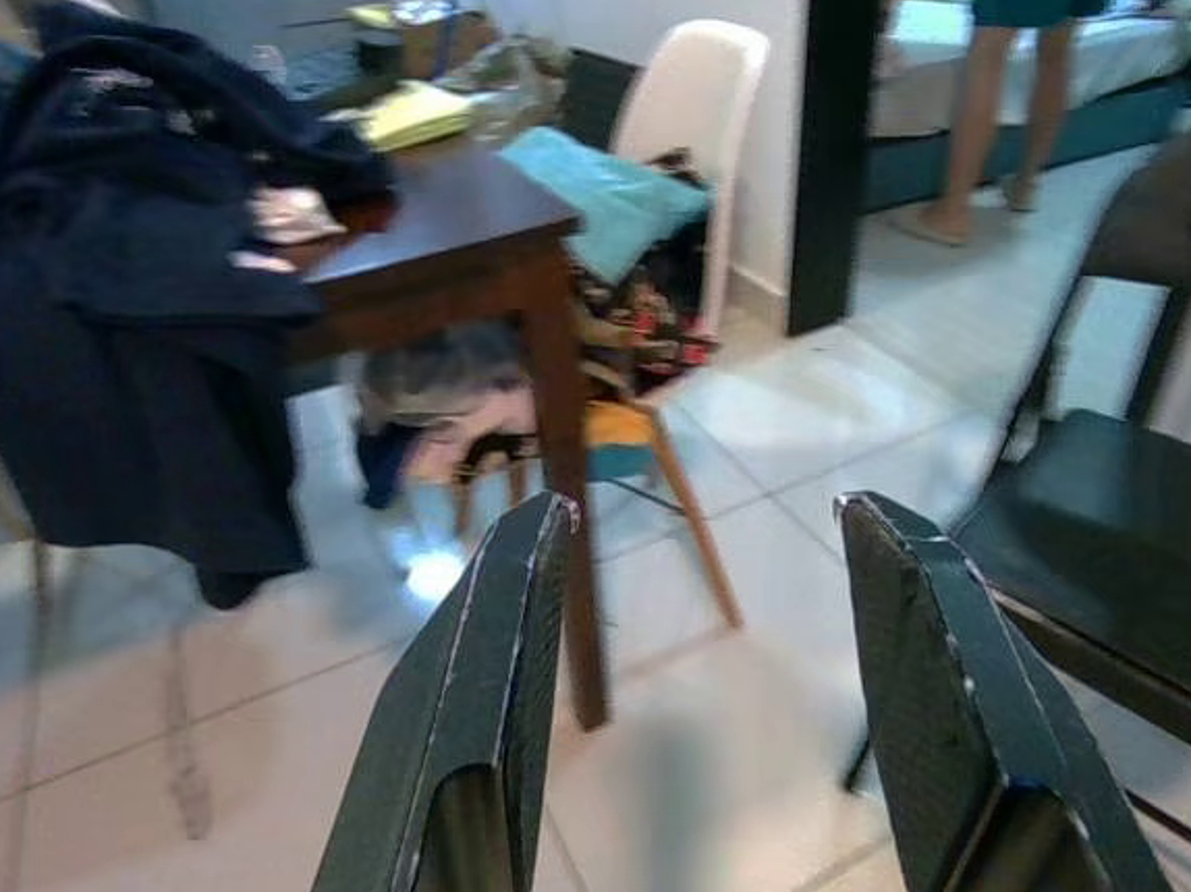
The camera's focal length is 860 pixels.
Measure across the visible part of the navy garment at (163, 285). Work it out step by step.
Physical size: about 39.9 cm
Endpoints: (107, 541), (214, 55)
Size in pixels = sqrt((214 - 107)^2 + (541 - 55)^2) = 498 px
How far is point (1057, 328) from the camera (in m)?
0.956
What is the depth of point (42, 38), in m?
0.647
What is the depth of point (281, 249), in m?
0.689
